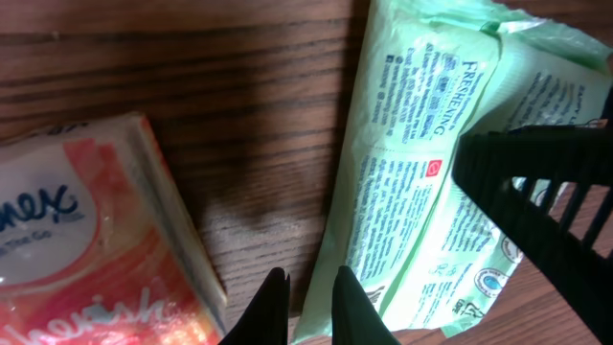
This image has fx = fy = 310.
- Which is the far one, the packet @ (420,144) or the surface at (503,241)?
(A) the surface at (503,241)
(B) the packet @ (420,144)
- (A) the surface at (503,241)
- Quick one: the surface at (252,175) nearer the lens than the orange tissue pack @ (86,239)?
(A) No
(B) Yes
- (A) No
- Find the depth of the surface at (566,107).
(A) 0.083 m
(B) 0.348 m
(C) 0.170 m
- (A) 0.083 m
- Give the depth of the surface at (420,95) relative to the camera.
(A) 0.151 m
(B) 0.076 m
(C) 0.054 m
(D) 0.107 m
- (B) 0.076 m
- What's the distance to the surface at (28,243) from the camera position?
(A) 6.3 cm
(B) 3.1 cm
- (A) 6.3 cm
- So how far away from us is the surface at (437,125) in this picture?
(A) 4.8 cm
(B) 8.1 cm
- (B) 8.1 cm
